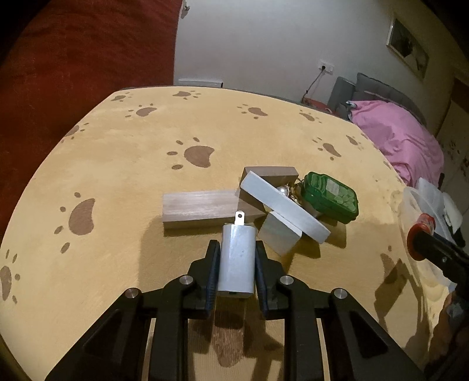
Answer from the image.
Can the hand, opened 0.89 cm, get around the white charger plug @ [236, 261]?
no
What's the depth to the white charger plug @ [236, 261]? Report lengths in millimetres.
101 mm
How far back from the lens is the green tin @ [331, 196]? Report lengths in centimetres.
15.9 cm
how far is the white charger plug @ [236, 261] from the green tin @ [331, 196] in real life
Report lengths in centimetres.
11.6 cm
